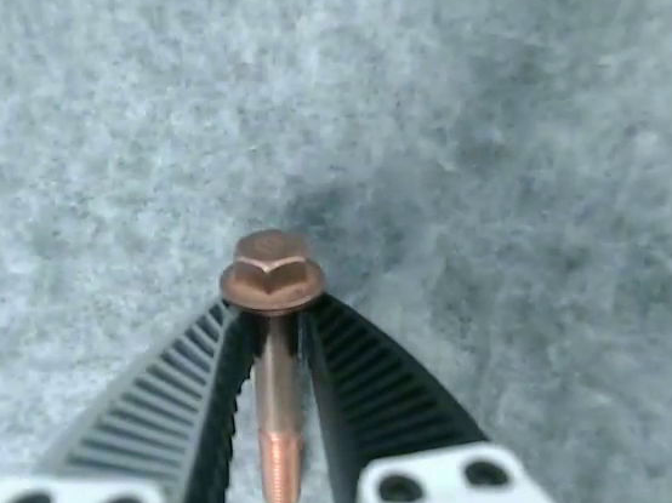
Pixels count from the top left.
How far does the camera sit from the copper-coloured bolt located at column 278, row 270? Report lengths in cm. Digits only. 10.7
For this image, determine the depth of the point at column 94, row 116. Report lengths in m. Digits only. 0.121
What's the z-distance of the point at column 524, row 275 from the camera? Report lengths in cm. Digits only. 13.1
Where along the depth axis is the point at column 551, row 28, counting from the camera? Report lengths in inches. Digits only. 4.8
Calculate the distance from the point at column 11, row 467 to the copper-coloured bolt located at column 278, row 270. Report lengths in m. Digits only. 0.094
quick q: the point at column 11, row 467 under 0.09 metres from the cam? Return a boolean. false
